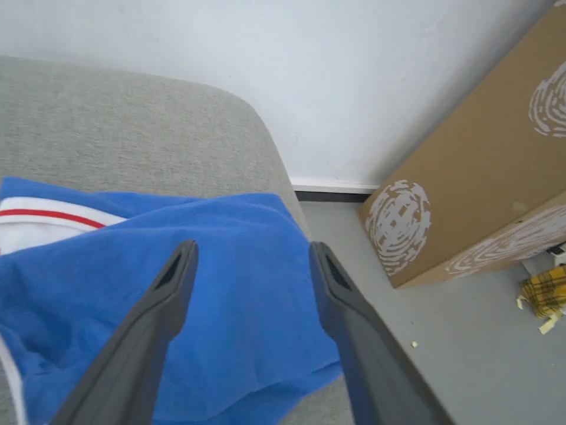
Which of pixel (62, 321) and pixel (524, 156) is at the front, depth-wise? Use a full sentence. Between pixel (62, 321) and pixel (524, 156), the one closer to the camera is pixel (62, 321).
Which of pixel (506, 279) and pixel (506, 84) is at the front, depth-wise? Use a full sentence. Between pixel (506, 279) and pixel (506, 84), the one closer to the camera is pixel (506, 84).
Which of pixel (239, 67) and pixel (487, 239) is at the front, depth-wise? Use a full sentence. Between pixel (239, 67) and pixel (487, 239), the one closer to the camera is pixel (239, 67).
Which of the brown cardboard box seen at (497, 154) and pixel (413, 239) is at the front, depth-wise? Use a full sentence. Between the brown cardboard box seen at (497, 154) and pixel (413, 239), the one closer to the camera is the brown cardboard box seen at (497, 154).
